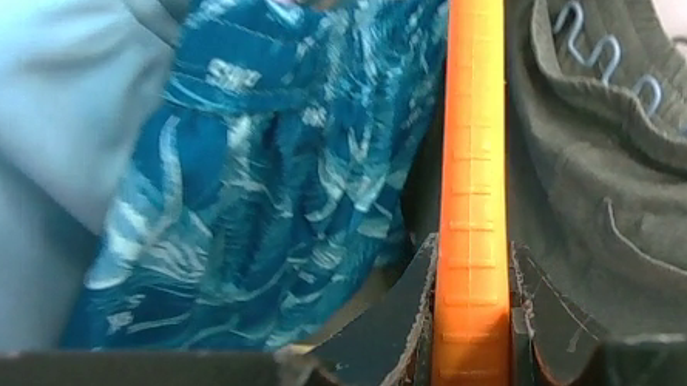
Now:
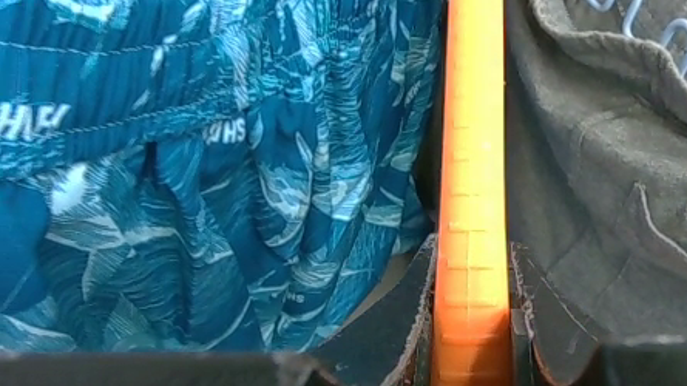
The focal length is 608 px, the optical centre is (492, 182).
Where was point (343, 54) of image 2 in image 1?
[389, 73]
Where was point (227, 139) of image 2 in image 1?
[314, 123]
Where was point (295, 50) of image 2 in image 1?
[361, 64]
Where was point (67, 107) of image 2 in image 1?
[252, 74]
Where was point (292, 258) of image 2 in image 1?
[321, 234]
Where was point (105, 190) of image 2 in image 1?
[247, 139]
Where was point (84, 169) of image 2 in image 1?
[245, 119]
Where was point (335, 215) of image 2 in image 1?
[357, 205]
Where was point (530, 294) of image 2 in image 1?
on the gripper
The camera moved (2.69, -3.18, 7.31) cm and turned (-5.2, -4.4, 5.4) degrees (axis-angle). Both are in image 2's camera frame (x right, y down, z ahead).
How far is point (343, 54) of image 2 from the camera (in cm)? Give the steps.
In image 1: (389, 73)
Lens distortion: small
Without the rotation = (389, 73) rotated by (5.2, 4.4, -5.4) degrees = (422, 25)
Shift in x = 422 - 343 = 79 px
Pixels from centre = 422 - 492 = -70 px
Depth = (focal length * move right - pixels from centre * move ahead) / shift = (608 * 2.69 - (-70) * 7.31) / 79 = (1635.52 - (-511.7)) / 79 = 2147.22 / 79 = 27.2 cm
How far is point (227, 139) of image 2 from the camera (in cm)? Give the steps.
In image 1: (314, 123)
Lens distortion: small
Without the rotation = (314, 123) rotated by (5.2, 4.4, -5.4) degrees = (355, 83)
Shift in x = 355 - 227 = 128 px
Pixels from centre = 355 - 492 = -137 px
Depth = (focal length * move right - pixels from centre * move ahead) / shift = (608 * 2.69 - (-137) * 7.31) / 128 = (1635.52 - (-1001.47)) / 128 = 2636.99 / 128 = 20.6 cm
